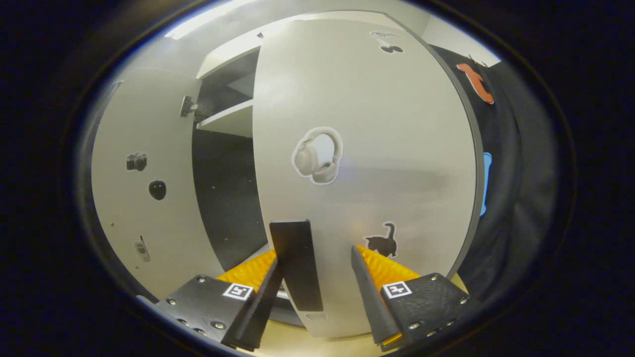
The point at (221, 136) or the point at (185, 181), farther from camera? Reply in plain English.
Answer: It's the point at (221, 136).
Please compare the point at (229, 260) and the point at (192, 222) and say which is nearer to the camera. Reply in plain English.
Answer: The closer one is the point at (192, 222).
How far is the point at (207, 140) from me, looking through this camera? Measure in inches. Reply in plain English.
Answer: I'd say 12 inches.
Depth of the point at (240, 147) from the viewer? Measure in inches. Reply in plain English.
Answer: Approximately 17 inches.
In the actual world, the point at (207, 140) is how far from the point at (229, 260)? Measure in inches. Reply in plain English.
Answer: About 14 inches.
